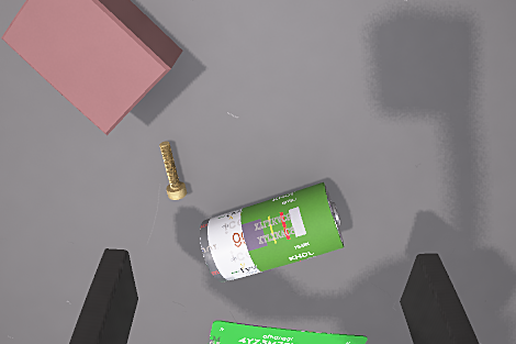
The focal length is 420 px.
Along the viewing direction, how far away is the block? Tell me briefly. Roughly 11.4 cm from the viewpoint.
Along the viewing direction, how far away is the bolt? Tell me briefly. Roughly 15.9 cm from the viewpoint.
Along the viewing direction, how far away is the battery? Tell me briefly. Roughly 14.7 cm from the viewpoint.
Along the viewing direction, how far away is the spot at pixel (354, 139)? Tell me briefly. Roughly 15.4 cm from the viewpoint.
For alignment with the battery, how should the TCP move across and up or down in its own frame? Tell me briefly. Roughly 0.0 cm left and 0.3 cm up.
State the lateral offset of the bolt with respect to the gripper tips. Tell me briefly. 3.6 cm left.
